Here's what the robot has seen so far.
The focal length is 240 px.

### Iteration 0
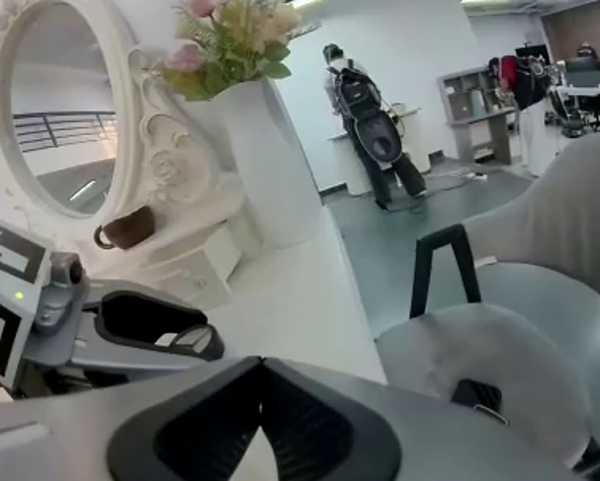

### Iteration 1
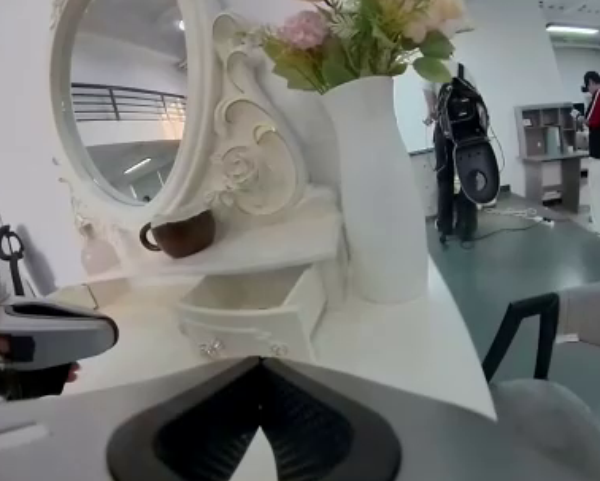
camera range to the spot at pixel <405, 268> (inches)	10.2
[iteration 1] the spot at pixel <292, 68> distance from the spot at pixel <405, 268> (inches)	9.7
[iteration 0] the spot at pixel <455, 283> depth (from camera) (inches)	22.5
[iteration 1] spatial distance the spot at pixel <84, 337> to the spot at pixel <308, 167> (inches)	13.3
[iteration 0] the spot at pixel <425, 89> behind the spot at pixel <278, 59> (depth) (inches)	94.8
